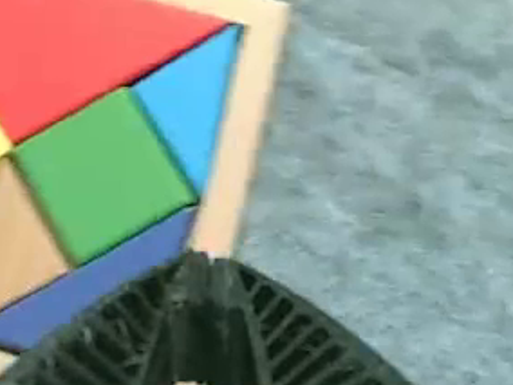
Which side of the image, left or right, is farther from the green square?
right

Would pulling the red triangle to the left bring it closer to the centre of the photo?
no

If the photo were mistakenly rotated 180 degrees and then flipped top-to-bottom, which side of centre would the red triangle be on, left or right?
right

